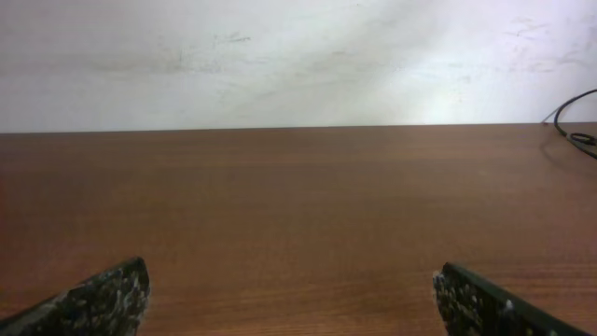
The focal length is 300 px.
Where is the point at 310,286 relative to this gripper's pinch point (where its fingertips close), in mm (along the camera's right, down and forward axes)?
(12, 79, 196)

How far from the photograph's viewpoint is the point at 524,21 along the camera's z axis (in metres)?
0.559

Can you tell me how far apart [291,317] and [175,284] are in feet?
0.383

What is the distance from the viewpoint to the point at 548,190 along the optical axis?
43.7 centimetres

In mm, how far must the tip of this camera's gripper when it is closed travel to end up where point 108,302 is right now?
51

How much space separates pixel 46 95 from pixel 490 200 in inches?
30.17

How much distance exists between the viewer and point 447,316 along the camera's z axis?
0.091 m

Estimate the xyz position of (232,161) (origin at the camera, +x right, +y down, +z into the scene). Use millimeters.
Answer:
(-109, -11, 497)

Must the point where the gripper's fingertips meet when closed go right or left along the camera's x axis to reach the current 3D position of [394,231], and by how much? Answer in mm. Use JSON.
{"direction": "right", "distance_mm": 114}

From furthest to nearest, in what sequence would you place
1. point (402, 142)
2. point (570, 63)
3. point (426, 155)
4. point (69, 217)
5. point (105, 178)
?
point (570, 63) > point (402, 142) > point (426, 155) > point (105, 178) > point (69, 217)

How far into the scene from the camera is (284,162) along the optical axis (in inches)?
19.55

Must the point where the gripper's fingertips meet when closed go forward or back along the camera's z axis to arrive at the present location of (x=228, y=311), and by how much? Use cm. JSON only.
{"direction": "forward", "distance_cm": 17.1}

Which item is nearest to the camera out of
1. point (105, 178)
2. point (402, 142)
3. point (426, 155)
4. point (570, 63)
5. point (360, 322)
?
point (360, 322)

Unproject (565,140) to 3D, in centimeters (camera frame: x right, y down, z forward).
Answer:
(52.6, -5.6, 59.1)

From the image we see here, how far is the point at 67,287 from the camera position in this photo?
0.285 meters

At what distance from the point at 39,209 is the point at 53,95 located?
0.933ft

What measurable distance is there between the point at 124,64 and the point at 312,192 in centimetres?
41.7

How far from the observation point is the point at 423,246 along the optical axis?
0.337 meters

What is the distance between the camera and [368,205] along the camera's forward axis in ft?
1.313

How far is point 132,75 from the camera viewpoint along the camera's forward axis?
550 millimetres

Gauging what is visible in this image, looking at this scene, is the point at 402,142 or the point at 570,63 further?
the point at 570,63

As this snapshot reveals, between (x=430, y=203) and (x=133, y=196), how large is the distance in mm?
403

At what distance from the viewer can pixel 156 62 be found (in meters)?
0.543

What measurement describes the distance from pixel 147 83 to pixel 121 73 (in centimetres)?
4.7

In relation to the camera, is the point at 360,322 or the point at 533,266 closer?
the point at 360,322

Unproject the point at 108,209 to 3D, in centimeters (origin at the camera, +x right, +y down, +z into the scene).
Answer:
(-24.4, 5.2, 38.4)

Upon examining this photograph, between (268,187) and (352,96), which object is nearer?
(268,187)
